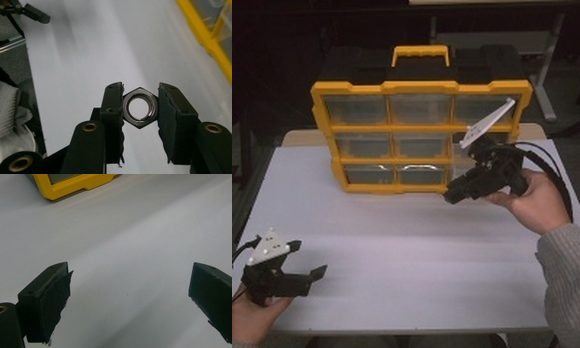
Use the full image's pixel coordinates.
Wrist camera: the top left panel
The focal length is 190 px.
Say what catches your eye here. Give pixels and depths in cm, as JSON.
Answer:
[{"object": "dark metal hex nut", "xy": [139, 108], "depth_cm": 31.0}]

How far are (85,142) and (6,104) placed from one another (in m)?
0.42

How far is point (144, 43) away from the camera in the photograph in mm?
353

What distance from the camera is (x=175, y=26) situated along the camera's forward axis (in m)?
0.35

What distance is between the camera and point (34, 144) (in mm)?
425

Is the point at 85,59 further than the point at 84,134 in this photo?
Yes

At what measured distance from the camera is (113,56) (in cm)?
35.6

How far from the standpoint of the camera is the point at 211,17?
0.938 ft

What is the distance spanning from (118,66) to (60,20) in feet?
0.60

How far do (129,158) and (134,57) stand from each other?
6.91 inches

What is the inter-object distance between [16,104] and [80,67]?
0.616 feet

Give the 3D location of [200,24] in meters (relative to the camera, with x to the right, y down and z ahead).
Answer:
(0.148, -0.110, 0.316)

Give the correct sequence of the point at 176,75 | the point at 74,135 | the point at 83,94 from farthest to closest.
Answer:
the point at 83,94
the point at 176,75
the point at 74,135

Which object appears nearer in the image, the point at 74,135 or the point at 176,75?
the point at 74,135

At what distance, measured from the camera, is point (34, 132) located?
453 mm

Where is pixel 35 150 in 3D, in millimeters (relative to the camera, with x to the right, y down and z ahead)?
(-179, 142, 420)

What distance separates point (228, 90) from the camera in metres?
0.29

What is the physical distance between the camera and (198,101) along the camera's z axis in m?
0.29
